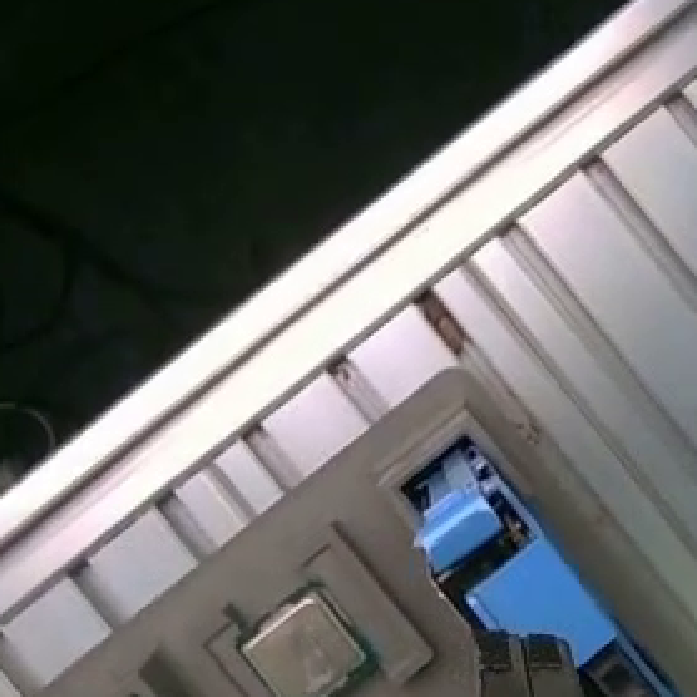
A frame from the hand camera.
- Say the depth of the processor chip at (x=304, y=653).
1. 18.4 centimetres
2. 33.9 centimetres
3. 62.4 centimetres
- 2. 33.9 centimetres
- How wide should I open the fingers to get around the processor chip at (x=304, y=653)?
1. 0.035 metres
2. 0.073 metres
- 1. 0.035 metres
